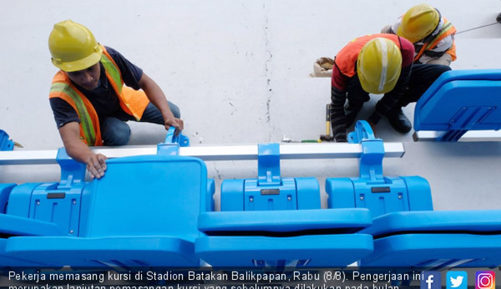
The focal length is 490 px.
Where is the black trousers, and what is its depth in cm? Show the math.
Location: (410, 93)
Opposite edges: (347, 98), (449, 69)
Size in the image = √((449 − 347)² + (98 − 69)²) = 106 px
True size ≈ 50.4 cm
Distance = focal length × true size ÷ size in the image = 490 × 50.4 ÷ 106 = 233.0 cm
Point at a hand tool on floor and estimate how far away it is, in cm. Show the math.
Location: (301, 141)
Opposite edges: (282, 139), (321, 141)
Size in the image = √((321 − 282)² + (141 − 139)²) = 39 px
True size ≈ 19.0 cm
Distance = focal length × true size ÷ size in the image = 490 × 19.0 ÷ 39 = 238.7 cm
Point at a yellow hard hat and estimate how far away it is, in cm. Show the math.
Location: (379, 65)
Opposite edges: (375, 94), (383, 38)
Size in the image = √((383 − 375)² + (94 − 38)²) = 57 px
True size ≈ 24.1 cm
Distance = focal length × true size ÷ size in the image = 490 × 24.1 ÷ 57 = 207.2 cm
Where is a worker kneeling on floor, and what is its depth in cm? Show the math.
Location: (99, 95)
Opposite edges: (54, 24), (130, 137)
Size in the image = √((130 − 54)² + (137 − 24)²) = 136 px
True size ≈ 56.4 cm
Distance = focal length × true size ÷ size in the image = 490 × 56.4 ÷ 136 = 203.2 cm
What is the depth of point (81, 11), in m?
3.15
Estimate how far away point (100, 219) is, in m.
1.66
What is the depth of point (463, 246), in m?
1.35
